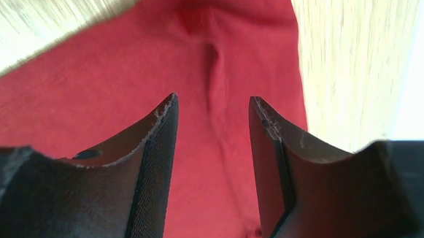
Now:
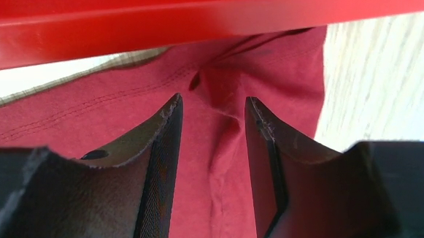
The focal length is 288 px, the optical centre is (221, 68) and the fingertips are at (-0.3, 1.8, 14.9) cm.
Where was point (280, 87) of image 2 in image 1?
[252, 19]
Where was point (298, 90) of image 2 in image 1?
[271, 21]
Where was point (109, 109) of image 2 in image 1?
[103, 62]
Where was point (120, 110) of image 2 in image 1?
[113, 62]
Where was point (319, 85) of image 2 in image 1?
[289, 12]
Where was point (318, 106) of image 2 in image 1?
[294, 35]
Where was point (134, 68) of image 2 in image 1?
[116, 20]
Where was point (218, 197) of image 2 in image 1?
[224, 137]
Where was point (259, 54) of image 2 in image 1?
out of view
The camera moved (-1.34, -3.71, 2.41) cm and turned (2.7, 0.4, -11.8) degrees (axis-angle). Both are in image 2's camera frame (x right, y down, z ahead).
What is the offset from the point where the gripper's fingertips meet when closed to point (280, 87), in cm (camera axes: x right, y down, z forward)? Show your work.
Same point in image 1: (252, 19)
Lens distortion: small
Without the rotation = (252, 19) rotated by (-2.7, -0.4, 11.8) degrees = (258, 40)
Parallax in y = 40 - 87 = -47 px
Pixels from centre = 40 - 68 = -28 px
Depth = (focal length × move down - pixels from centre × move ahead) / parallax = (288 × (-3.71) - (-28) × 2.41) / (-47) = (-1068.48 - (-67.48)) / (-47) = -1001 / (-47) = 21.3 cm
Right of the camera = (x - centre x) × depth / focal length = (280 - 221) × 21.3 / 288 = 4.4 cm
Down from the camera = (y - centre y) × depth / focal length = (87 - 68) × 21.3 / 288 = 1.4 cm
From the fingertips = (right, down, depth) - fingertips = (4.4, 1.4, 21.3) - (-0.3, 1.8, 14.9) = (4.7, -0.4, 6.4) cm
Is that point where the fingertips would close? no
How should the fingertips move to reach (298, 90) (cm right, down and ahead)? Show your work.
Same point in image 1: (271, 21)
Lens distortion: small
Without the rotation = (271, 21) rotated by (-2.7, -0.4, 11.8) degrees = (276, 46)
Parallax in y = 46 - 90 = -44 px
Pixels from centre = 46 - 68 = -22 px
Depth = (focal length × move down - pixels from centre × move ahead) / parallax = (288 × (-3.71) - (-22) × 2.41) / (-44) = (-1068.48 - (-53.02)) / (-44) = -1015.46 / (-44) = 23.1 cm
Right of the camera = (x - centre x) × depth / focal length = (298 - 221) × 23.1 / 288 = 6.2 cm
Down from the camera = (y - centre y) × depth / focal length = (90 - 68) × 23.1 / 288 = 1.8 cm
From the fingertips = (right, down, depth) - fingertips = (6.2, 1.8, 23.1) - (-0.3, 1.8, 14.9) = (6.5, 0.0, 8.2) cm
Is that point where the fingertips would close? no
